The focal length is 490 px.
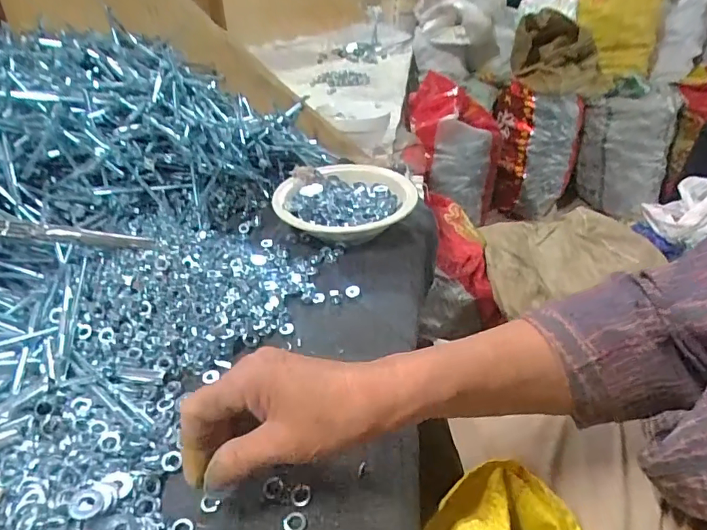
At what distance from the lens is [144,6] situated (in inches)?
29.47

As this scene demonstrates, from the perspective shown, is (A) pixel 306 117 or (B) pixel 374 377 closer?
(B) pixel 374 377

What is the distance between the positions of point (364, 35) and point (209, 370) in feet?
5.405

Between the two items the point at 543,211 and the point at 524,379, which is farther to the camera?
the point at 543,211

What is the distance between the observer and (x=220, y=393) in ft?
0.886

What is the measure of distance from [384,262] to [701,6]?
2119 mm

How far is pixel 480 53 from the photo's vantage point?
1.831 metres

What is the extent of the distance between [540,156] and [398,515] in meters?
1.573

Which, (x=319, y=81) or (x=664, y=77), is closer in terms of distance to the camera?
(x=319, y=81)

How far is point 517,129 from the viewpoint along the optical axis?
65.11 inches

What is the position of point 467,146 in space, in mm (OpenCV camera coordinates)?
(269, -278, 1143)

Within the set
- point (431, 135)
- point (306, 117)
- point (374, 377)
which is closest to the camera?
point (374, 377)

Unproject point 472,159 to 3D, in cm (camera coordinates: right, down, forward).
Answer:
(29.3, -25.8, 119.1)

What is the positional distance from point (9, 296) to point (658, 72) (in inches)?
84.39

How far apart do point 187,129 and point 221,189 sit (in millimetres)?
92

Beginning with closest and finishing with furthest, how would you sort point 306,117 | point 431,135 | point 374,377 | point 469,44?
point 374,377, point 306,117, point 431,135, point 469,44

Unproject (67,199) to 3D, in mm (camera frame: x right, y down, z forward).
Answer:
(-351, -81, 597)

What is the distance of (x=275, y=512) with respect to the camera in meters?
0.308

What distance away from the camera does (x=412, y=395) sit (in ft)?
0.906

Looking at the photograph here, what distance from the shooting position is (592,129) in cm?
159.3

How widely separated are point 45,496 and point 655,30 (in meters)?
2.273

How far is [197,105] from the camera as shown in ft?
2.119

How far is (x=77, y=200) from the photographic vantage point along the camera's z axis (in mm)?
596
